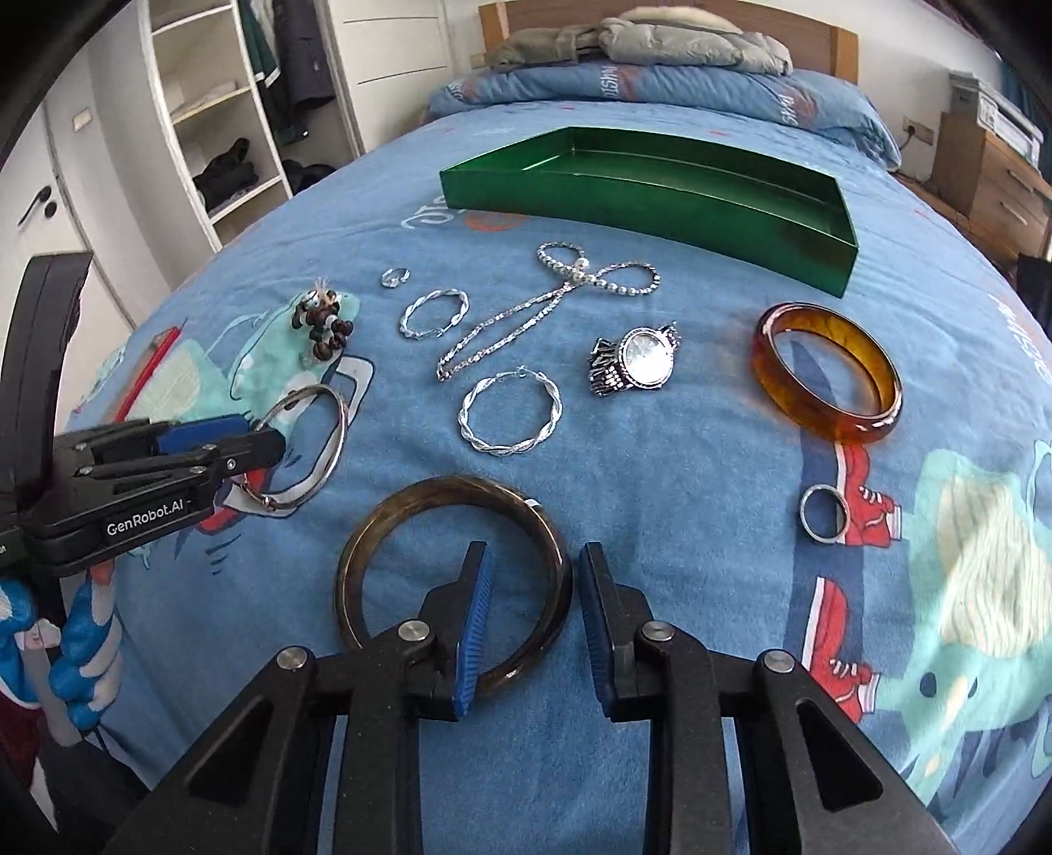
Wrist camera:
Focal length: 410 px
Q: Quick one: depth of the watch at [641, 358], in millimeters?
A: 150 mm
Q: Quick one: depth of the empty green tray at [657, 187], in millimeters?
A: 193 mm
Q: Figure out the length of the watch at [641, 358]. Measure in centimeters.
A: 3.4 cm
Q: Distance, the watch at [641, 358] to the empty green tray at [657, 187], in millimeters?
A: 129 mm
